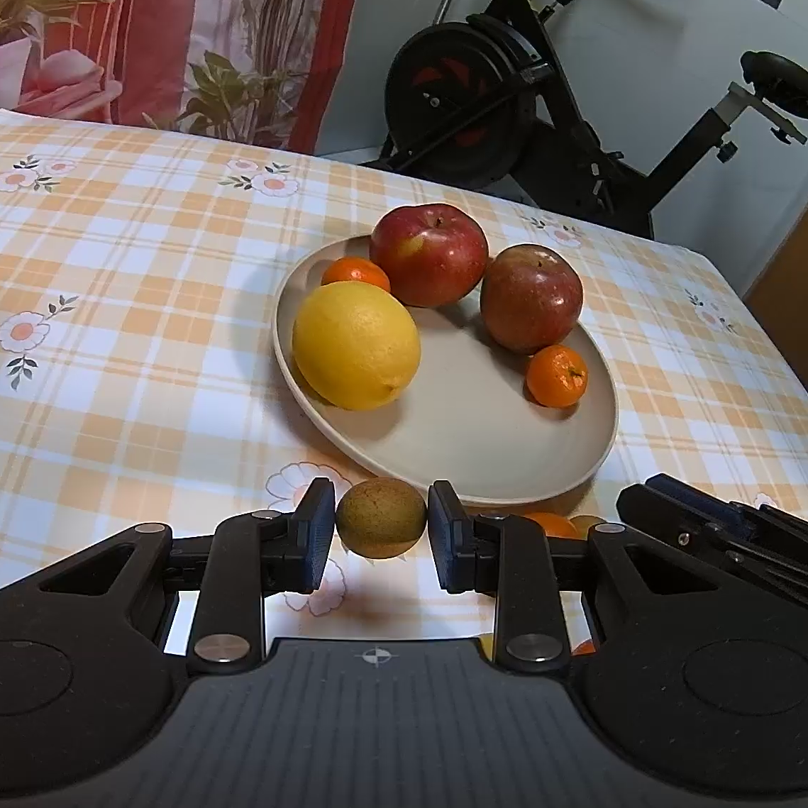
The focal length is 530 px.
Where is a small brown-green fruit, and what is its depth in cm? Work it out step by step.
Pixel: (380, 528)
Opposite edges: (381, 477), (381, 559)
Apparent span = 559 − 477 = 82 px
True span ≈ 2.3 cm
Depth = focal length × true span / apparent span = 530 × 2.3 / 82 = 14.9 cm
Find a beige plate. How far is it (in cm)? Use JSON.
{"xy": [460, 454], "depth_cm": 25.6}
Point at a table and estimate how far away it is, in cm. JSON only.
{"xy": [35, 383], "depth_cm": 21.9}
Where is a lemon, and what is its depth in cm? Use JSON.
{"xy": [357, 344], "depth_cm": 22.5}
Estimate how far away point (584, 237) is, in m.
0.487
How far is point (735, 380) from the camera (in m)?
0.386
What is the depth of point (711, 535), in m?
0.166
